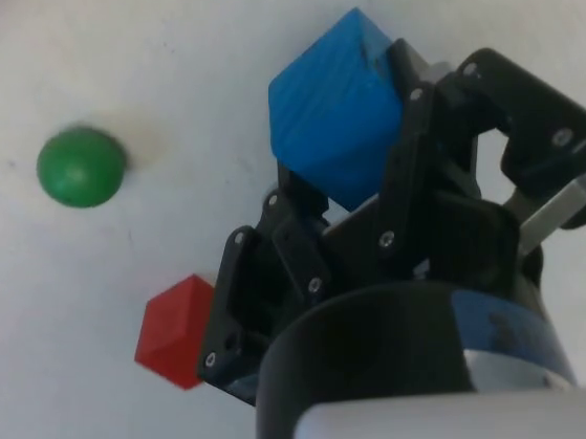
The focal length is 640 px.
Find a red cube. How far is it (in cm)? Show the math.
Pixel: (177, 313)
Endpoints: (166, 377), (181, 282)
Span in the image = sqrt((181 - 166)^2 + (377 - 282)^2) = 96 px
Real span ≈ 6.4 cm
Depth = focal length * real span / span in the image = 640 * 6.4 / 96 = 42.7 cm
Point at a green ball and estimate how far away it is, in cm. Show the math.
Pixel: (82, 163)
Endpoints: (37, 167), (126, 167)
Span in the image = 126 - 37 = 89 px
Real span ≈ 4.5 cm
Depth = focal length * real span / span in the image = 640 * 4.5 / 89 = 32.4 cm
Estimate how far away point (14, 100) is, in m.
0.34
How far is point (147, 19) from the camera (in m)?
0.31
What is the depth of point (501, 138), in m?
0.35
